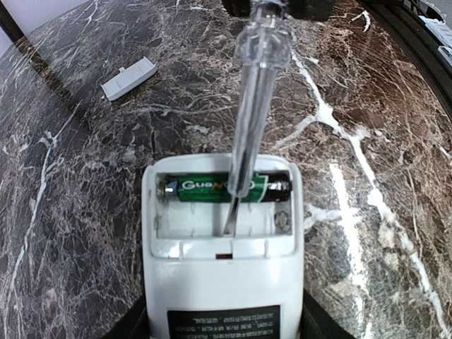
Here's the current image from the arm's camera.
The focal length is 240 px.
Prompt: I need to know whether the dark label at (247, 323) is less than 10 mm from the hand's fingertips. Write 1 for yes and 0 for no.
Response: 0

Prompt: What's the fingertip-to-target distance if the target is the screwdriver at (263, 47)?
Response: 9.3 cm

